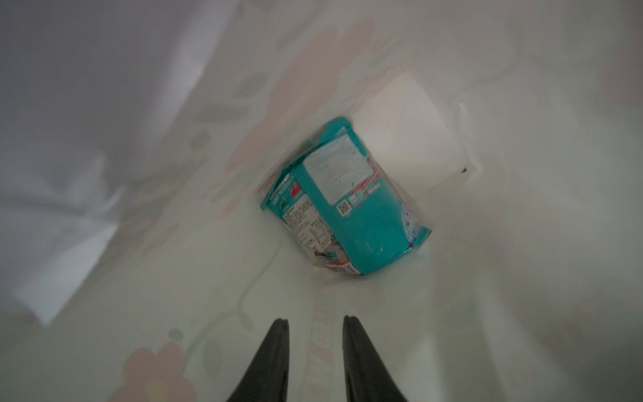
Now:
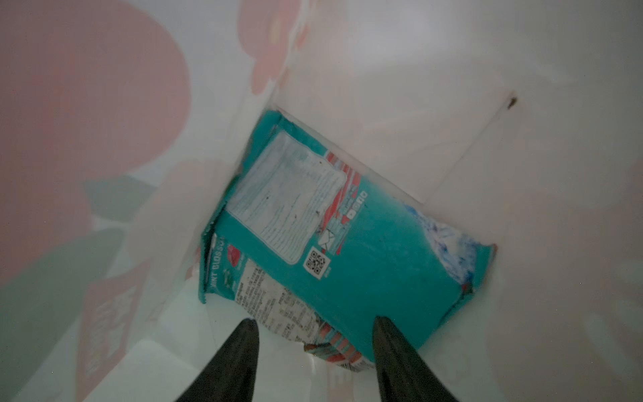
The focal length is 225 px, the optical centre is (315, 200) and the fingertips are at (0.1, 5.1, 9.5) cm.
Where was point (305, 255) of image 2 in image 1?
[339, 202]
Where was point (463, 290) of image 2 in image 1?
[409, 245]
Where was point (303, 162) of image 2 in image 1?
[353, 156]
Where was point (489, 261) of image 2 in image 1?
[425, 236]
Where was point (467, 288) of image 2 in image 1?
[411, 244]
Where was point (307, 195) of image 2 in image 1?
[349, 173]
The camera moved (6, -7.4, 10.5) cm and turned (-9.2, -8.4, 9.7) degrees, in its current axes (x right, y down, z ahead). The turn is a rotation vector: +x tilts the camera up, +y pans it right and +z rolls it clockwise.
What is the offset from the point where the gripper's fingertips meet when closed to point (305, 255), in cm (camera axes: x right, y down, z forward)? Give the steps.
In image 1: (339, 202)
Lens distortion: small
Corrected for the turn = (339, 202) rotated by (9.2, 8.4, -9.7) degrees = (370, 158)
Disparity in y = 158 - 255 = -97 px
Pixels from centre = 158 - 200 = -42 px
Depth = (focal length × move down - pixels from centre × move ahead) / disparity = (225 × (-7.4) - (-42) × 10.5) / (-97) = (-1665 - (-441)) / (-97) = -1224 / (-97) = 12.6 cm
Right of the camera ≈ -0.5 cm
Down from the camera ≈ 2.9 cm
Offset = (right, down, depth) - fingertips = (-0.5, 2.9, 12.6) - (0.1, 5.1, 9.5) = (-0.6, -2.2, 3.1) cm
Between the fingers? no
